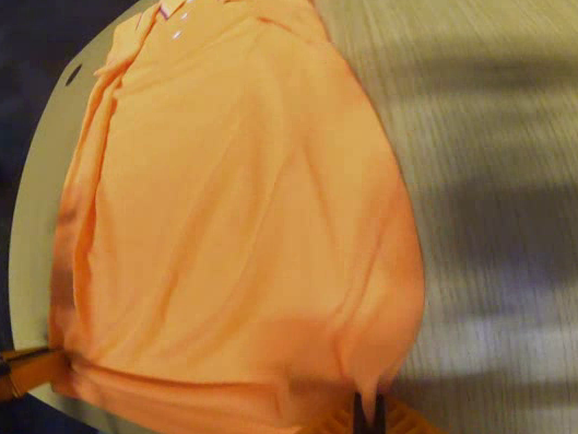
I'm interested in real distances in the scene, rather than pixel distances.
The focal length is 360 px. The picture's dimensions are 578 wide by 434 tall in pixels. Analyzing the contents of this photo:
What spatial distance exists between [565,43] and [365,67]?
11.1 cm

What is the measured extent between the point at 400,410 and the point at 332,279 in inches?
2.64

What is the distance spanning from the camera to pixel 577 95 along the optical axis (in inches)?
4.34

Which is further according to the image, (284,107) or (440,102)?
(284,107)

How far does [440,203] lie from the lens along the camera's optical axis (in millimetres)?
131

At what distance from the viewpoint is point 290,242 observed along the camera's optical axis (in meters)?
0.161

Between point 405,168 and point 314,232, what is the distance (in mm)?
51

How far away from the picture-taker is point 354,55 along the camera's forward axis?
178mm

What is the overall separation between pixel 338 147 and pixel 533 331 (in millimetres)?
124

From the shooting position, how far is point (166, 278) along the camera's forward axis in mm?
199

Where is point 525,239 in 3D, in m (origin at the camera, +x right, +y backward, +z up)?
(0.088, -0.110, -0.008)

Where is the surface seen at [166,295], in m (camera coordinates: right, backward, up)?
(-0.075, -0.196, -0.050)

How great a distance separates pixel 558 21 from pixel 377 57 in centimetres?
11.0

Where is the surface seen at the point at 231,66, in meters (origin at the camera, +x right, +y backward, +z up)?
(-0.046, -0.226, 0.120)

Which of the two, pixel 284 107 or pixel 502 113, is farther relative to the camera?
pixel 284 107

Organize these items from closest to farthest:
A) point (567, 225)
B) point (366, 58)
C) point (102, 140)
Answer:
point (567, 225), point (366, 58), point (102, 140)

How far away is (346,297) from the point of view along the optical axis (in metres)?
0.138

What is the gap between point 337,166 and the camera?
15.9 centimetres

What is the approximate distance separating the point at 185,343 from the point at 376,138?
156 mm

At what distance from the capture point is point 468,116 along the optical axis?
5.35 inches

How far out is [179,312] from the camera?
0.616ft

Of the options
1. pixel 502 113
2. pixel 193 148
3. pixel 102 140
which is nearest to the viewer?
pixel 502 113
